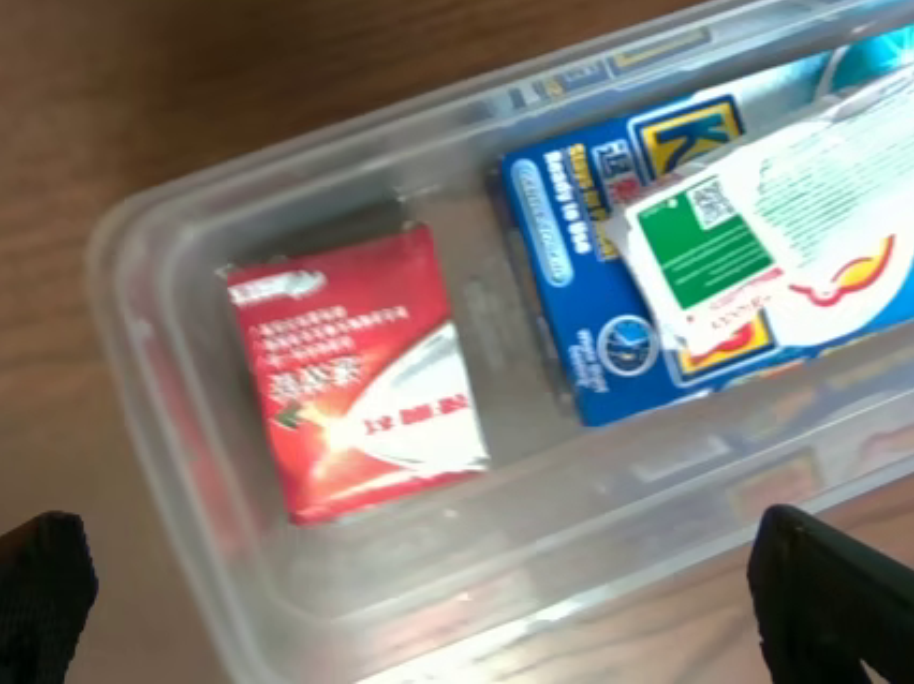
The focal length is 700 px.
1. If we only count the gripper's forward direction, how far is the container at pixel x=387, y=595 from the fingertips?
Approx. 11.8 centimeters.
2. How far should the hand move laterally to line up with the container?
0.6 centimeters left.
